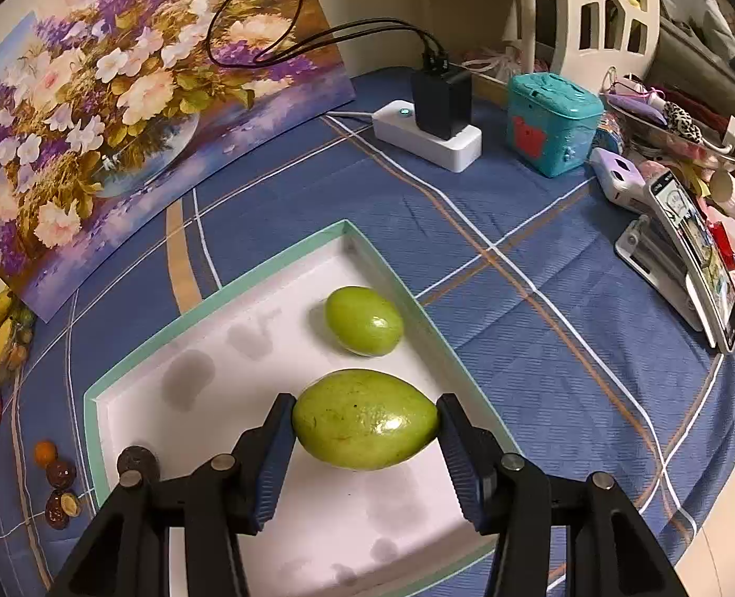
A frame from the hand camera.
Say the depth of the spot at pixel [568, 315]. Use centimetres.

19.7 cm

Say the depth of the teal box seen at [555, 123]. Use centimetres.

21.4 cm

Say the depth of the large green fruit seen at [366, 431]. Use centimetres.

9.7 cm

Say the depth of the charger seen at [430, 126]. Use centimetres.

27.0 cm

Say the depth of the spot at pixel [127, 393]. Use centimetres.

22.7 cm

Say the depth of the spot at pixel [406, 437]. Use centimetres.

9.8 cm

